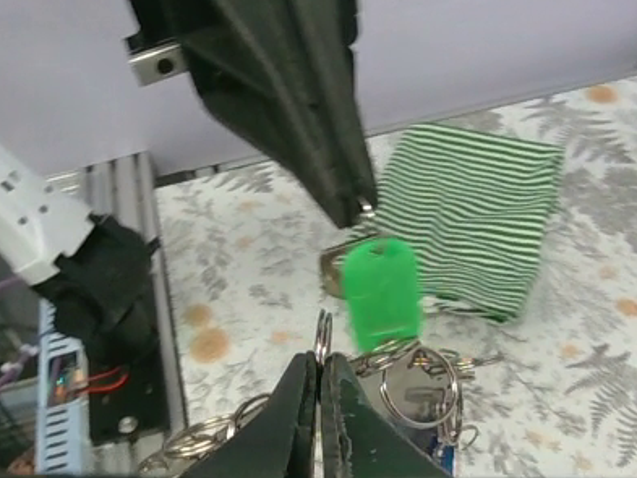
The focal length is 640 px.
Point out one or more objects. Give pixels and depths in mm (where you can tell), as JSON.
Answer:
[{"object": "keyring", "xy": [415, 386]}, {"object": "green key", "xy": [383, 298]}, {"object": "striped cloth", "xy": [469, 216], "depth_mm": 675}]

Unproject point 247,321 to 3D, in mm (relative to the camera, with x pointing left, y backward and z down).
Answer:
(70, -619, 81)

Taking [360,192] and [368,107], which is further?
[368,107]

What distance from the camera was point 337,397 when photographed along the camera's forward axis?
112 mm

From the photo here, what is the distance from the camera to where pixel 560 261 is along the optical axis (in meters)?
0.636

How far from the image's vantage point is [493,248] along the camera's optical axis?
25.12 inches

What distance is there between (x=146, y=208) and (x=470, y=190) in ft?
1.210

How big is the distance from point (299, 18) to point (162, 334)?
1.620 feet

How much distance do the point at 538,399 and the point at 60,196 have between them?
42.3 cm

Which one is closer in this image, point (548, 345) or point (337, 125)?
point (337, 125)

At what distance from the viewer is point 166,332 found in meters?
0.614

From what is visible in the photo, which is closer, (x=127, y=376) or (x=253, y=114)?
(x=253, y=114)

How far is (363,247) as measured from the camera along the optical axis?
0.173 m

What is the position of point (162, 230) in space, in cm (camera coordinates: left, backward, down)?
(17.5, -71.9, -0.8)

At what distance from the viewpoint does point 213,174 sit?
0.808 metres

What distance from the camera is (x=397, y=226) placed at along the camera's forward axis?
672mm

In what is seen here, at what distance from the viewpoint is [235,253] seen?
68.3 centimetres

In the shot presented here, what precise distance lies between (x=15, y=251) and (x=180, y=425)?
199mm
